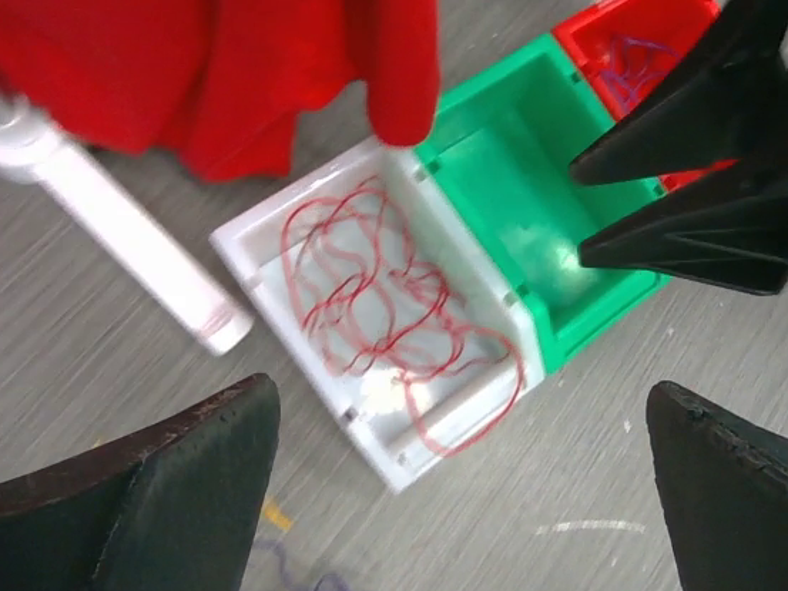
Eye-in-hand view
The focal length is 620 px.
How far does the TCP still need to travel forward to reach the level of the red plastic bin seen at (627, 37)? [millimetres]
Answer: 360 mm.
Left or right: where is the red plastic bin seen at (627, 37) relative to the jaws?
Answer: Right.
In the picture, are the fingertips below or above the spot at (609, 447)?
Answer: Above.
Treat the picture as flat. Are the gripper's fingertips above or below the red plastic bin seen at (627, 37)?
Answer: Below.
